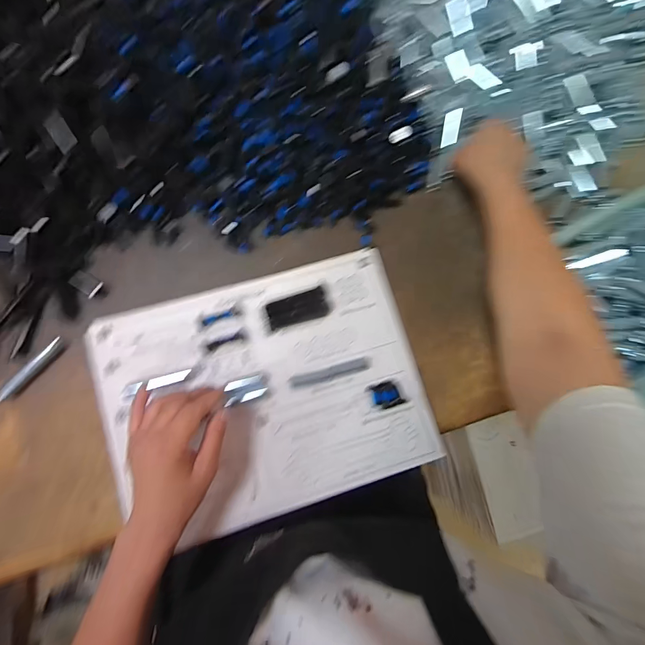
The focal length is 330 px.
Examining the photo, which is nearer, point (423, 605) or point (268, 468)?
point (423, 605)

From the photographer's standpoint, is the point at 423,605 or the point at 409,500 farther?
the point at 409,500

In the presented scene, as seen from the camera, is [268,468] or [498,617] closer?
[498,617]

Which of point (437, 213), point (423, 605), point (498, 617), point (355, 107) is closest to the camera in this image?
point (498, 617)

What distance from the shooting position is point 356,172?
44.7cm

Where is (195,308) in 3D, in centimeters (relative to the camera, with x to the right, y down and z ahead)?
(-16.1, -1.8, 42.0)

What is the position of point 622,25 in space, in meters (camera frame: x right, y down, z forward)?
(0.462, -0.456, 0.510)

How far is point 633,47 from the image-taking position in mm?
515

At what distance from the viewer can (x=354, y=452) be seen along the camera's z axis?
15.69 inches

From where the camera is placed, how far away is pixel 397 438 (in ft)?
1.332

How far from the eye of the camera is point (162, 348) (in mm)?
410

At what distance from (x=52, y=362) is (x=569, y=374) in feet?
1.835

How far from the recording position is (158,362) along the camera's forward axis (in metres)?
0.407

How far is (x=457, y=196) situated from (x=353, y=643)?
1.624 feet

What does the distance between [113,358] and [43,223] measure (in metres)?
0.187

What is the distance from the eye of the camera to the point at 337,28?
0.406 metres

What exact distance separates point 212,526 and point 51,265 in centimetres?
37.5

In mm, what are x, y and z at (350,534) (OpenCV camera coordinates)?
(24, 181, 284)

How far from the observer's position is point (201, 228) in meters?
0.452

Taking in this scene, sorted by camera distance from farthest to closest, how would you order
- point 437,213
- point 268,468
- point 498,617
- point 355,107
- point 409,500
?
point 409,500
point 437,213
point 355,107
point 268,468
point 498,617

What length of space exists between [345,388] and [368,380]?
31mm

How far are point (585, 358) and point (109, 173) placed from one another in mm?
542

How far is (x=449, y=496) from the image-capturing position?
1008 mm
